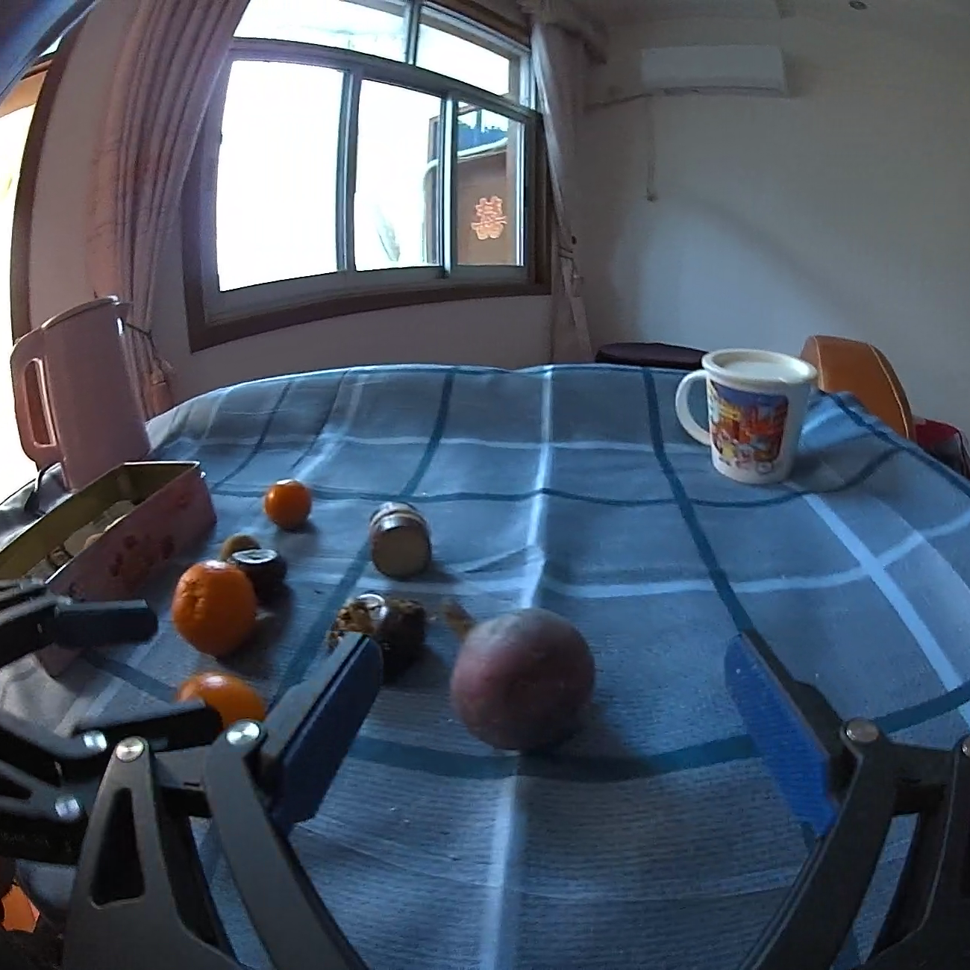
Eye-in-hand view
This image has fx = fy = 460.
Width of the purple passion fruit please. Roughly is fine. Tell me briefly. Close to 2 inches.
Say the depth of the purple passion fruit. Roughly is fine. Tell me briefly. The purple passion fruit sits about 5 inches away.
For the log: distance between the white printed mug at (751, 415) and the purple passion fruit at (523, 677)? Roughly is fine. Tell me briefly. That's roughly 11 inches.
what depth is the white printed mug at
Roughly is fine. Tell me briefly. I'd estimate 13 inches.
